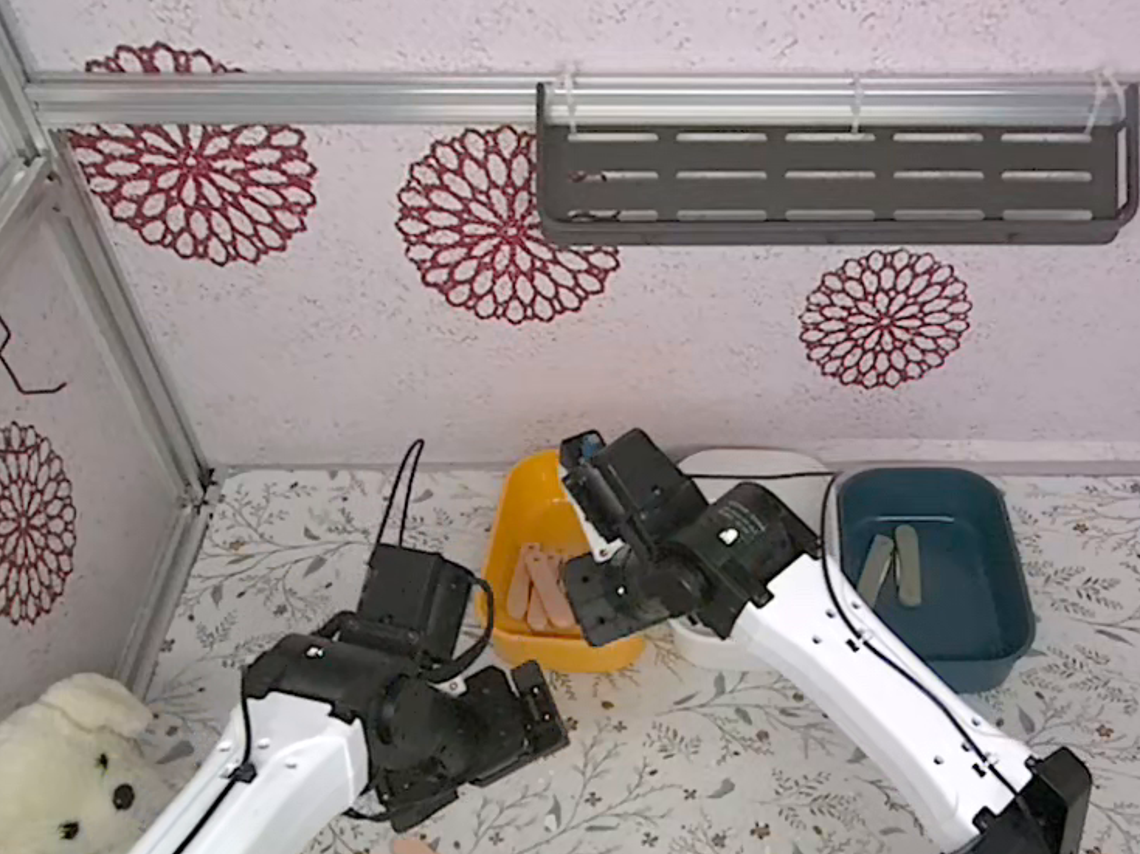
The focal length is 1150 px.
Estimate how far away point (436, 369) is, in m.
1.182
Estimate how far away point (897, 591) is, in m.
1.129
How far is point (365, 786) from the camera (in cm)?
60.1
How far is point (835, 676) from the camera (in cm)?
64.5
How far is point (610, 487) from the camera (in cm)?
71.8
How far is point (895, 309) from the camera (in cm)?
114.3
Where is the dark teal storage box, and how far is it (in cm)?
(960, 521), 117.2 cm
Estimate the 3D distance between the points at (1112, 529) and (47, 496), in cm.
101.7
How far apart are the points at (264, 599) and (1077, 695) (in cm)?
78.2
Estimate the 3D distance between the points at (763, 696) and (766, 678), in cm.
2.2
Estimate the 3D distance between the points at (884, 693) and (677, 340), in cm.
61.6
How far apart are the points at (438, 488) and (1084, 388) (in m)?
0.690
